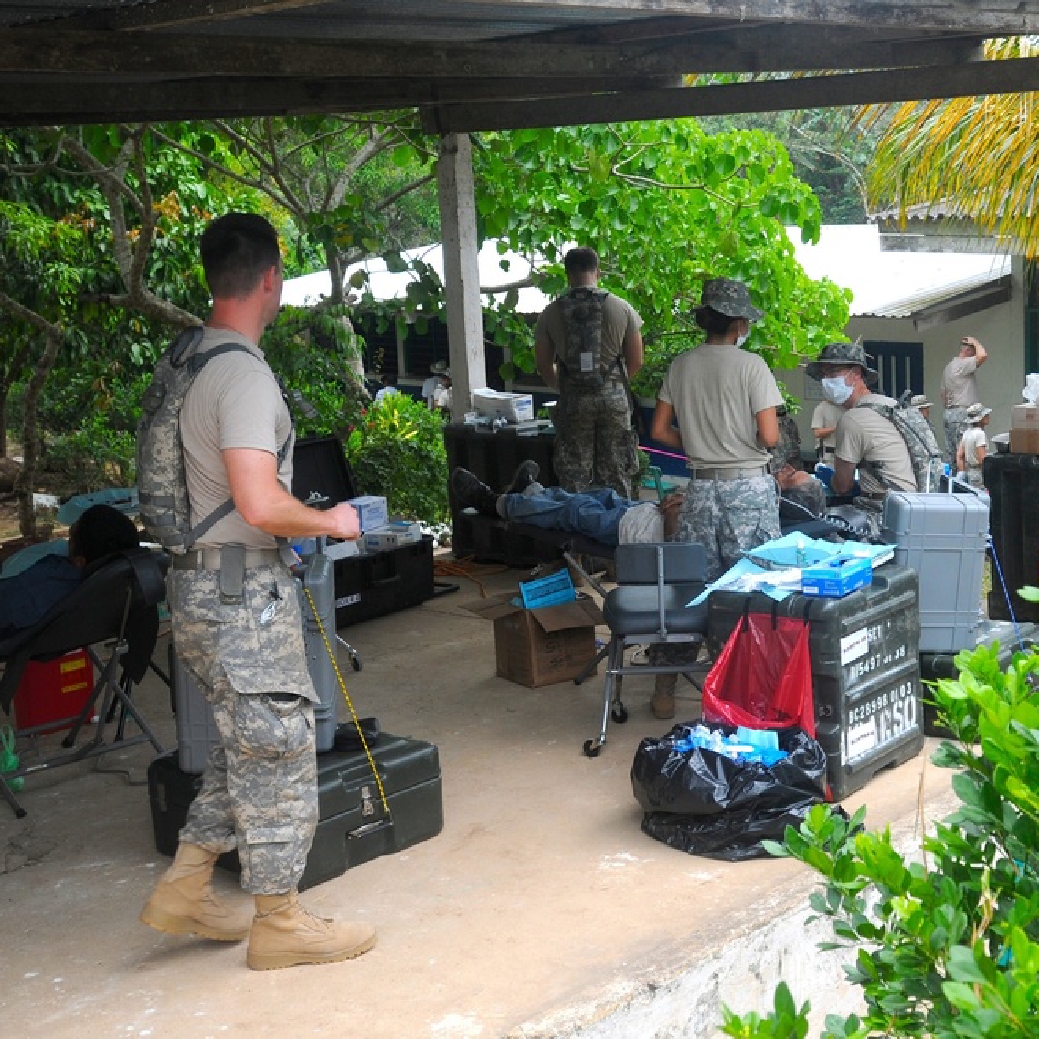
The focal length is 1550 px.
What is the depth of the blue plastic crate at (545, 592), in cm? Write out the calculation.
Opposite edges: (520, 601), (573, 583)
Actual size ≈ 24.9 cm
Size in pixels = √((573 - 520)² + (601 - 583)²) = 56 px
Distance = focal length · actual size / size in pixels = 1550 · 24.9 / 56 = 689.2 cm
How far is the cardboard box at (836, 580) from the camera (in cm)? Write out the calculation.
Opposite edges: (800, 586), (872, 573)
Actual size ≈ 24.8 cm
Size in pixels = √((872 - 800)² + (586 - 573)²) = 73 px
Distance = focal length · actual size / size in pixels = 1550 · 24.8 / 73 = 526.6 cm
